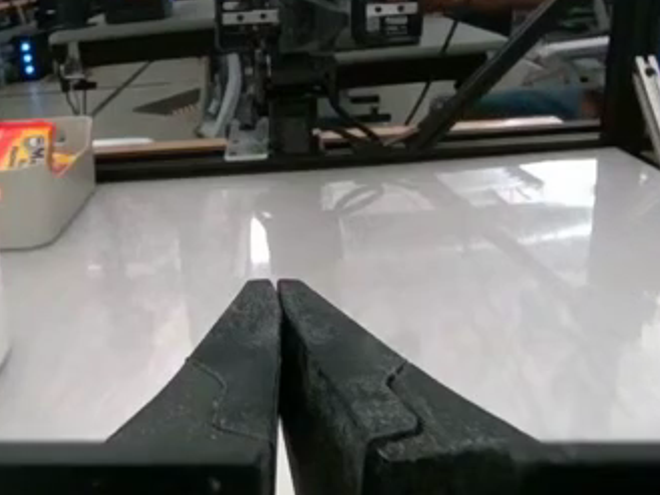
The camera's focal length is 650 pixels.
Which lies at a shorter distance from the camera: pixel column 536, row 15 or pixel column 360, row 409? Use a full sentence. For pixel column 536, row 15 versus pixel column 360, row 409, closer to the camera is pixel column 360, row 409.
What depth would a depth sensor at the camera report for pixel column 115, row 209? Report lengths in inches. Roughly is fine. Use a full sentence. Looking through the camera, pixel column 115, row 209 is about 26 in away.
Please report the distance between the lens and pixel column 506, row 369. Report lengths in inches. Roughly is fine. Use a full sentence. Measured from the camera, pixel column 506, row 369 is 16 in away.
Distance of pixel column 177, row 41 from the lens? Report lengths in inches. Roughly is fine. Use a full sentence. The photo places pixel column 177, row 41 at a depth of 42 in.
